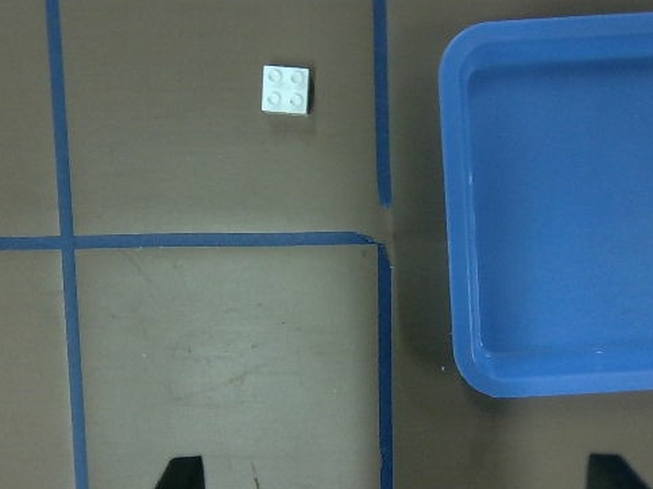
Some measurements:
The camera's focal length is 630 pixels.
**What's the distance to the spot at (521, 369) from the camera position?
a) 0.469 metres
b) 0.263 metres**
a) 0.469 metres

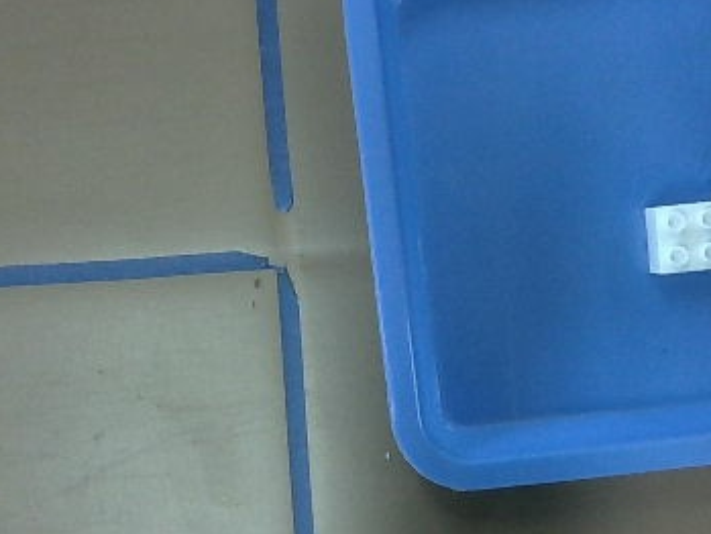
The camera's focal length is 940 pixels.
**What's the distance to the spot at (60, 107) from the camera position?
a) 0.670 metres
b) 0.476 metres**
b) 0.476 metres

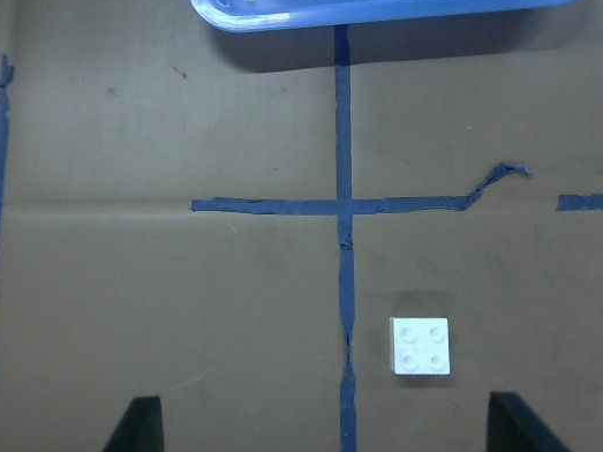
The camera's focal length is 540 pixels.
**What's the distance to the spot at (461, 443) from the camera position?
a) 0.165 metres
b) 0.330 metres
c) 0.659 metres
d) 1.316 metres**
b) 0.330 metres

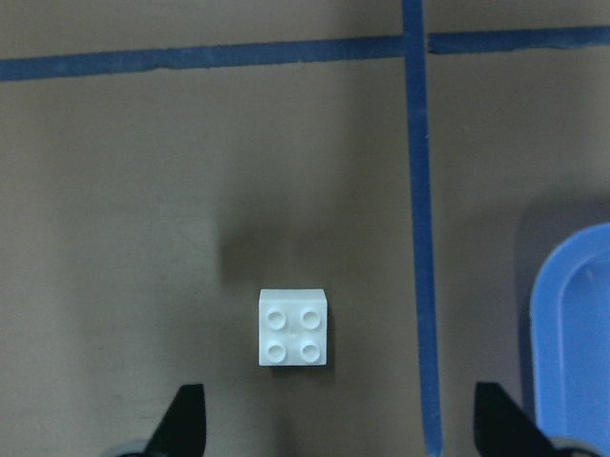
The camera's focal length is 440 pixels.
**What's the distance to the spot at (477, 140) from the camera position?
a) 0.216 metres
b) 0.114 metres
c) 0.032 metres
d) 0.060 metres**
a) 0.216 metres

